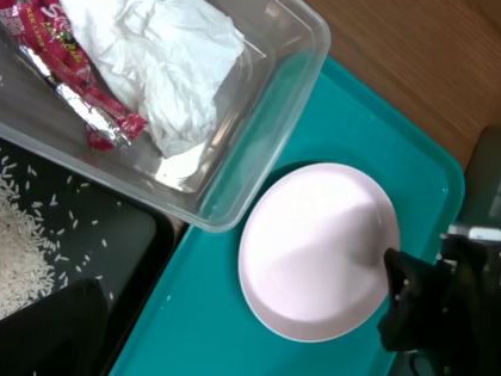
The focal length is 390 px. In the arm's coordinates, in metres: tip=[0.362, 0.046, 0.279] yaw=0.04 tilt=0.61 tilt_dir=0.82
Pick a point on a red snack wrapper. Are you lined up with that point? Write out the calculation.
Red snack wrapper: pixel (26, 10)
Where the gripper would land, going straight down: (159, 195)
Offset right in the picture ≈ -0.087 m
Offset up in the picture ≈ 0.133 m
Picture right, in the arm's axes = (cos(yaw), sin(yaw)) = (cos(0.04), sin(0.04)) = (0.999, 0.040)
Picture up, in the arm's axes = (-sin(yaw), cos(yaw)) = (-0.040, 0.999)
Move = offset right × picture right + offset up × picture up = -0.087 × (0.999, 0.040) + 0.133 × (-0.040, 0.999) = (-0.092, 0.129) m
Goal = tip + move = (0.362, 0.046) + (-0.092, 0.129) = (0.270, 0.175) m
Distance to move = √((-0.092)² + 0.129²) = 0.158 m
Lined up (within 0.02 m)? 0.158 ≥ 0.02, so no
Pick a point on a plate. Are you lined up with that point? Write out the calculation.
Plate: pixel (321, 230)
Where the gripper would land, going straight down: (159, 195)
Offset right in the picture ≈ 0.178 m
Offset up in the picture ≈ -0.054 m
Picture right, in the arm's axes = (cos(yaw), sin(yaw)) = (cos(0.04), sin(0.04)) = (0.999, 0.040)
Picture up, in the arm's axes = (-sin(yaw), cos(yaw)) = (-0.040, 0.999)
Move = offset right × picture right + offset up × picture up = 0.178 × (0.999, 0.040) + (-0.054) × (-0.040, 0.999) = (0.180, -0.047) m
Goal = tip + move = (0.362, 0.046) + (0.180, -0.047) = (0.542, -0.001) m
Distance to move = √(0.180² + (-0.047)²) = 0.186 m
Lined up (within 0.02 m)? 0.186 ≥ 0.02, so no
